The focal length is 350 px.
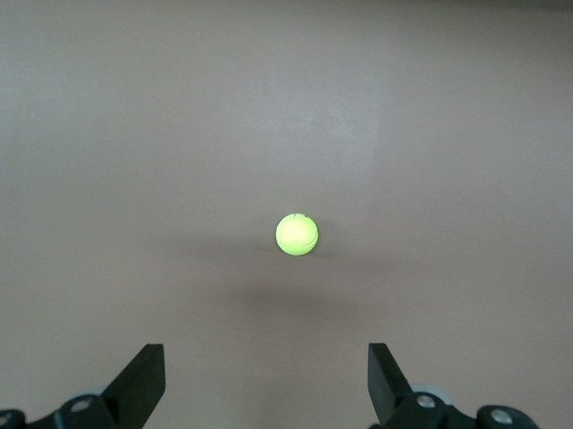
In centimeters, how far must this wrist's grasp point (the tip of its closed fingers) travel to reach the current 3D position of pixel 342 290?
45.2

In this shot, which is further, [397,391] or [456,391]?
[456,391]

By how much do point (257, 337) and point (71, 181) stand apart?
42.2 cm

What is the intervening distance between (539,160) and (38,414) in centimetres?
100.0

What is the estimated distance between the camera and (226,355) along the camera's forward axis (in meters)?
0.62

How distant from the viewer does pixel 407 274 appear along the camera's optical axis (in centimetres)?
59.2

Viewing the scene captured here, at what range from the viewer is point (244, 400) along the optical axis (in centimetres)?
63.1

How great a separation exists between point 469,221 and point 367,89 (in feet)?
0.90

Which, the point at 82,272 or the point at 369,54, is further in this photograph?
the point at 82,272

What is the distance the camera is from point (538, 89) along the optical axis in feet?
1.78

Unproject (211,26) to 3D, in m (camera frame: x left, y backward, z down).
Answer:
(0.124, -0.552, -0.308)

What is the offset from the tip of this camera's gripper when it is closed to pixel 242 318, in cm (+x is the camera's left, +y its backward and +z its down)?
(7.3, -44.9, 11.5)

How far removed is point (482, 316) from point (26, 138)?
0.84m

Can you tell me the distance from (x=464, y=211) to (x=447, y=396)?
0.33m

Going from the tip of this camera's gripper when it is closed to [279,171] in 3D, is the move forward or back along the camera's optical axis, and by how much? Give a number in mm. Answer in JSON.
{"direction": "forward", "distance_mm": 414}

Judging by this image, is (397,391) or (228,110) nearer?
(397,391)

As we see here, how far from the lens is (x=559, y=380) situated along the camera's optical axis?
0.60 metres

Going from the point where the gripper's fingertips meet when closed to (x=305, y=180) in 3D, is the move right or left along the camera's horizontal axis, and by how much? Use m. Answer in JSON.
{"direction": "right", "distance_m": 0.038}

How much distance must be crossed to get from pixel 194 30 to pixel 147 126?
0.17 m

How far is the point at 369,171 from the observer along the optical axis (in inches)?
22.53

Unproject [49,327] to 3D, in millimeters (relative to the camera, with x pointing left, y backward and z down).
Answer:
(439, -630, 201)

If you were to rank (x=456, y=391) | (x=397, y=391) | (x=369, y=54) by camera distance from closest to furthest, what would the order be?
(x=397, y=391) → (x=369, y=54) → (x=456, y=391)

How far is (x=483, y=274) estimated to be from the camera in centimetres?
58.7

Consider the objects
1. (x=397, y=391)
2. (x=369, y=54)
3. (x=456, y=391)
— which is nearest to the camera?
(x=397, y=391)

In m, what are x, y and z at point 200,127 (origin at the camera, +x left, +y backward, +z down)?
(0.148, -0.574, -0.151)

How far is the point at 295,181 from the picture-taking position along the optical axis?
0.58 meters

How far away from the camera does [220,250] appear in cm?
59.9
